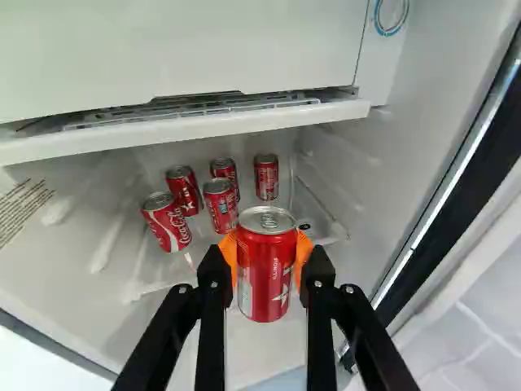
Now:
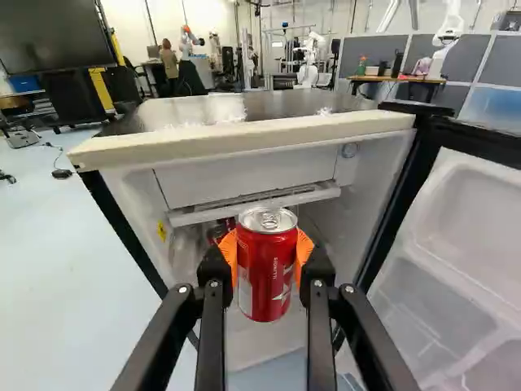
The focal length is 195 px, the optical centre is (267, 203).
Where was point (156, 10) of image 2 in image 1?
out of view
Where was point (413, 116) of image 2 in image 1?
out of view
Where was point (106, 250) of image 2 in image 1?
hidden
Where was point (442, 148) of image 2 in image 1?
out of view
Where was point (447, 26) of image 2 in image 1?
out of view
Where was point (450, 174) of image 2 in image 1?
out of view
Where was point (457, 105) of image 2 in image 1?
hidden
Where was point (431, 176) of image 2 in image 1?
out of view
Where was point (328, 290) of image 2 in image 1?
on the gripper
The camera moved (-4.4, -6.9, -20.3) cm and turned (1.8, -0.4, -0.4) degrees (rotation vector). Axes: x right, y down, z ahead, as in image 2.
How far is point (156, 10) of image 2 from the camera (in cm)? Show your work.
Match in image 1: out of view, so can't triangulate
Estimated depth ≈ 534.1 cm
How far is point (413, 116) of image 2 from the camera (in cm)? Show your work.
Match in image 1: out of view, so can't triangulate
Estimated depth ≈ 27.8 cm
